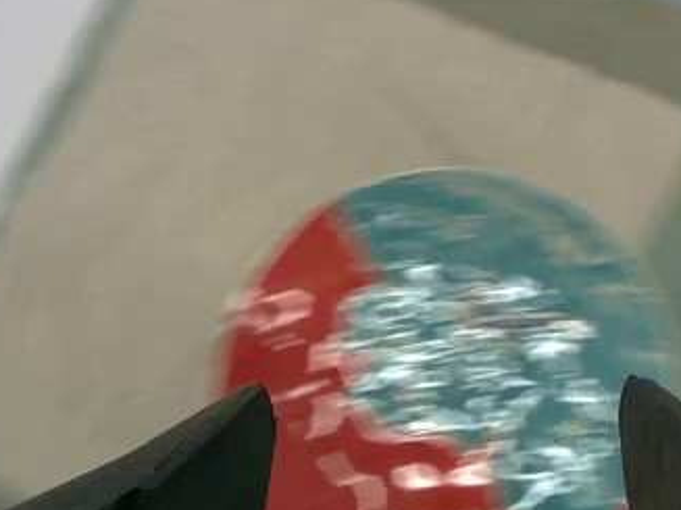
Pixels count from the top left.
[request] Using depth, how far is the spot at pixel (x=36, y=315) from the spot at pixel (x=184, y=136)?
(a) 4.4 cm
(b) 7.2 cm
(c) 11.8 cm
(d) 19.3 cm
[reply] c
[request] Camera distance of the spot at pixel (x=186, y=265)?
(a) 43.2 cm
(b) 19.6 cm
[reply] a
[request] What's the camera's distance to the spot at pixel (x=36, y=315)?
(a) 31.1 cm
(b) 44.5 cm
(c) 63.7 cm
[reply] b
[request] What's the camera depth reading for the spot at pixel (x=546, y=461)?
(a) 69.3 cm
(b) 35.7 cm
[reply] b
[request] Depth reading at the spot at pixel (x=525, y=44)?
(a) 29.0 cm
(b) 41.1 cm
(c) 58.2 cm
[reply] b
[request] Say the depth of the spot at pixel (x=596, y=290).
(a) 11.6 cm
(b) 64.2 cm
(c) 20.6 cm
(d) 36.4 cm
[reply] d
